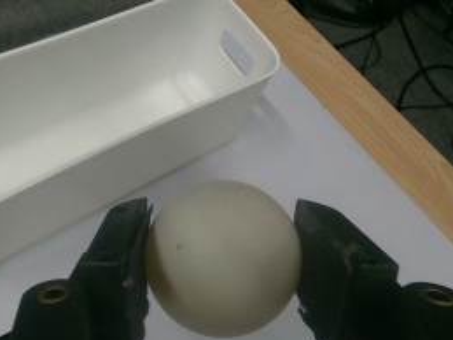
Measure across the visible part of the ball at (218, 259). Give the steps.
Real span ≈ 3.6 cm
Edge pixels: (146, 259), (299, 259)
Span in the image = 299 - 146 = 153 px
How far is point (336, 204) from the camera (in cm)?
35.1
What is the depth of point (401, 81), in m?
1.328
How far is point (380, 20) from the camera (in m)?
1.431
